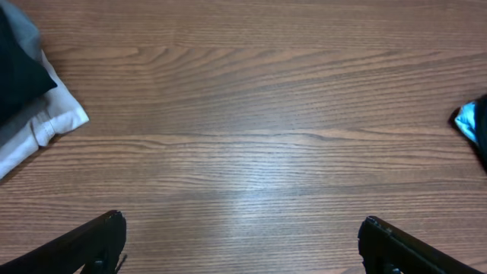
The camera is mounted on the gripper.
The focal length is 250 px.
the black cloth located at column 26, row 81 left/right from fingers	left 18.4 centimetres
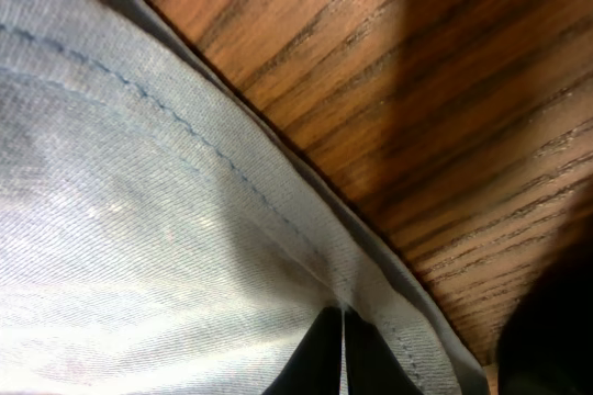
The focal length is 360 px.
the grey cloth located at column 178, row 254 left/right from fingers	left 4.0 centimetres
